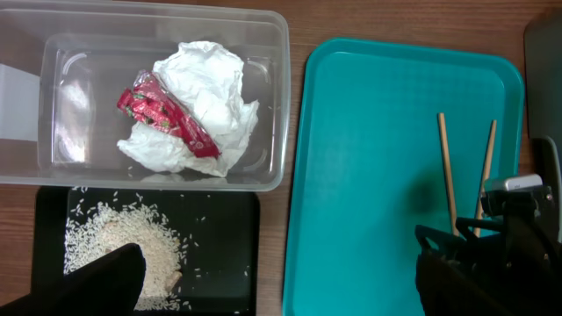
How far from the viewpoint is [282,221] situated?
1.279 ft

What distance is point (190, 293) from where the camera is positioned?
381 millimetres

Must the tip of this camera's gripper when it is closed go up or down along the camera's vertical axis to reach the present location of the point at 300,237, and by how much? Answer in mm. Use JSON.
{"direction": "down", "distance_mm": 73}

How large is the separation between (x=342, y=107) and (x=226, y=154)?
16.9 centimetres

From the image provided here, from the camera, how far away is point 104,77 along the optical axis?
381mm

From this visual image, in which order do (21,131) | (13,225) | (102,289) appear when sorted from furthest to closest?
1. (13,225)
2. (21,131)
3. (102,289)

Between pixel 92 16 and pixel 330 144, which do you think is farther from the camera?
pixel 330 144

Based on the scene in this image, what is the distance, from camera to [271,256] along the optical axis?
388 millimetres

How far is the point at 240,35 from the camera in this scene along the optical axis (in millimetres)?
334

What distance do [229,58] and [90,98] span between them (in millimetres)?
196

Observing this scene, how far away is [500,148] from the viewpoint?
401 mm

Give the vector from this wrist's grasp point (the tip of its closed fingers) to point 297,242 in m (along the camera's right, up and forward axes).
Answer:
(0.021, -0.080, 0.292)

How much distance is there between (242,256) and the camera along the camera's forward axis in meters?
0.384

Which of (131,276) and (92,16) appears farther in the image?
(92,16)

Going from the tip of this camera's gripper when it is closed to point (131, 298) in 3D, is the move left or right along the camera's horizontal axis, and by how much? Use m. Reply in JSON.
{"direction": "left", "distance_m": 0.046}

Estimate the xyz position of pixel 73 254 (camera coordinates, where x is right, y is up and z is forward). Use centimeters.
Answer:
(-27.7, -12.7, 37.4)

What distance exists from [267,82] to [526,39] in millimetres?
377

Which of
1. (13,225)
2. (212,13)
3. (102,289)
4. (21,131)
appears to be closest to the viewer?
(102,289)

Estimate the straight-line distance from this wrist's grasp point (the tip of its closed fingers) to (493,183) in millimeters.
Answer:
252

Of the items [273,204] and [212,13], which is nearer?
[212,13]

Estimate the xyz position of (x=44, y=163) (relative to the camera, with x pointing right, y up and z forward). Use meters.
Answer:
(-0.305, -0.006, 0.363)

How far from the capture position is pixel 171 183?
289mm

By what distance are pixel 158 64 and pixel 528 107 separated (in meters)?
0.515

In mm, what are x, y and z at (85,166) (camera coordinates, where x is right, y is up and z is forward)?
(-261, -10, 376)

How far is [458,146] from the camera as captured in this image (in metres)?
0.400

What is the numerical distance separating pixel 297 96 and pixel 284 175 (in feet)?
0.362

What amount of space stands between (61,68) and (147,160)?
0.558 ft
